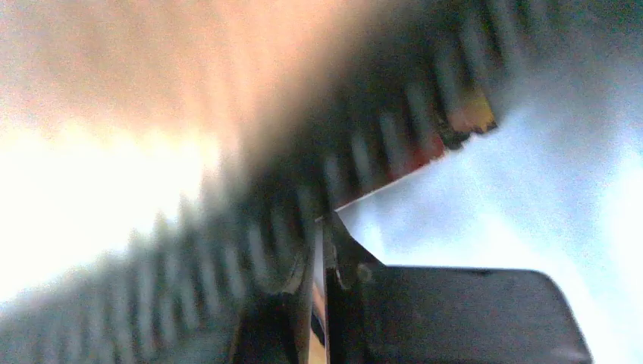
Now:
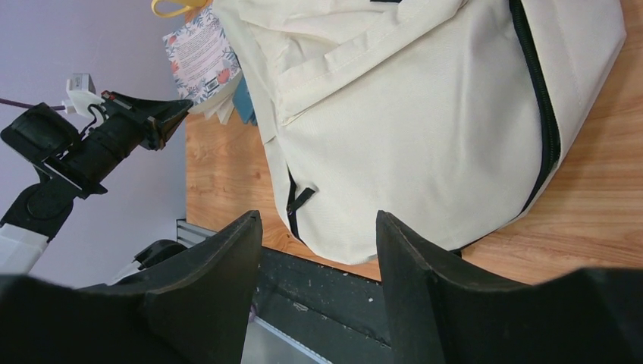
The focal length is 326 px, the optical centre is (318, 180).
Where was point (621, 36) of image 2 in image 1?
out of view
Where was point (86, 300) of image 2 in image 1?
on the gripper
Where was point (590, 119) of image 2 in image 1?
out of view
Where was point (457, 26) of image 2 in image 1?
out of view
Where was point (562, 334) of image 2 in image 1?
on the gripper
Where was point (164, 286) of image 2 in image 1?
on the gripper
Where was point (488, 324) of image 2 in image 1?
on the gripper
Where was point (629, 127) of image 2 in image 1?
out of view
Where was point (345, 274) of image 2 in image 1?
out of view
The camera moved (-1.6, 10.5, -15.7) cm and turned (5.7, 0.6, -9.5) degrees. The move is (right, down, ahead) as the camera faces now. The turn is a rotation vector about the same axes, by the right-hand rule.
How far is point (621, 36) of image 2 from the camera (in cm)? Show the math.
Match in image 1: out of view, so can't triangulate
Depth ~ 18.2 cm
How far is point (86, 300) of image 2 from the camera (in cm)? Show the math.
Match in image 1: it moves with the camera, so can't triangulate
Depth ~ 4.3 cm
